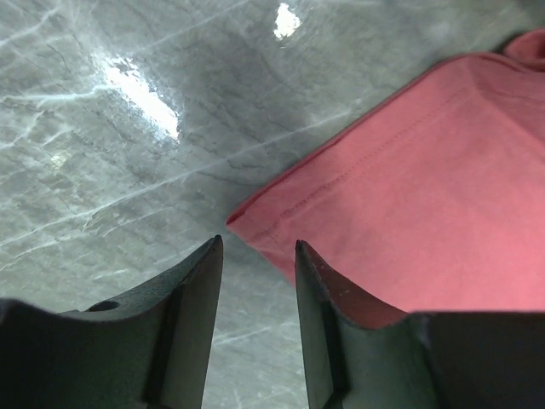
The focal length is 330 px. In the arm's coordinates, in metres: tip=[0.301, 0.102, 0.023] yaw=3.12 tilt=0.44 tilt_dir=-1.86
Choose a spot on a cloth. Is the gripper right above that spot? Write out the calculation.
Cloth: at (421, 202)
Going straight down, the gripper lands at: (255, 228)
Offset right in the image ≈ 0.083 m
Offset up in the image ≈ 0.011 m
Image right, in the arm's axes = (cos(yaw), sin(yaw)) = (cos(3.12), sin(3.12)) = (-1.000, 0.022)
Image up, in the arm's axes = (-sin(yaw), cos(yaw)) = (-0.022, -1.000)
Move = offset right × image right + offset up × image up = 0.083 × (-1.000, 0.022) + 0.011 × (-0.022, -1.000) = (-0.083, -0.009) m
Goal = tip + move = (0.301, 0.102) + (-0.083, -0.009) = (0.218, 0.093) m
Distance to move = √((-0.083)² + (-0.009)²) = 0.083 m
Lined up (within 0.02 m)? 0.083 ≥ 0.02, so no
